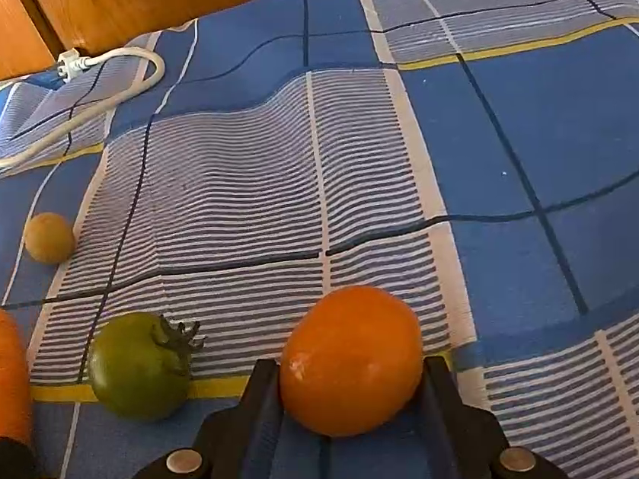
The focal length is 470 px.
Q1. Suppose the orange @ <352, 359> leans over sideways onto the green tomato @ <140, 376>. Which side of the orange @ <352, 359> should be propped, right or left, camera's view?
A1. left

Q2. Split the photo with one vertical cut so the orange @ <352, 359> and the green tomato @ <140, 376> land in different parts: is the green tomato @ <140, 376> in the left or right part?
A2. left

